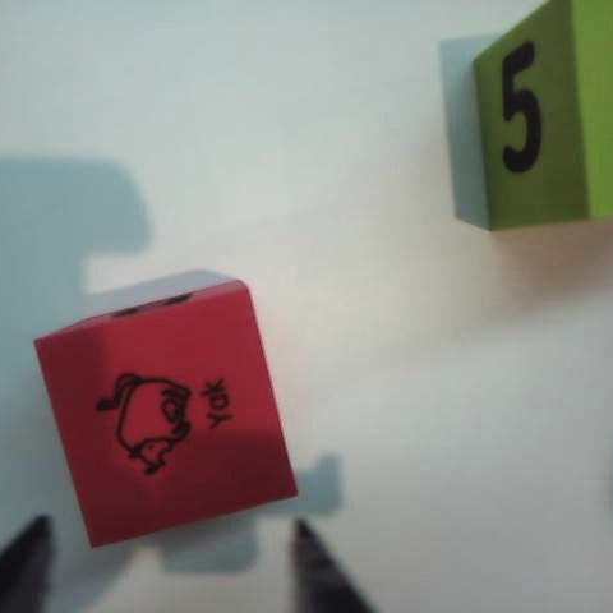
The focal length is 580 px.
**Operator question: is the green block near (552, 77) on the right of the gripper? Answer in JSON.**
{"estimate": true}

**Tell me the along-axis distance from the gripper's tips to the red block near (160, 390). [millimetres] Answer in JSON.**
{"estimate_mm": 40}

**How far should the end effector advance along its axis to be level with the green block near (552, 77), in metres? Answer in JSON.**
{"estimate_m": 0.081}

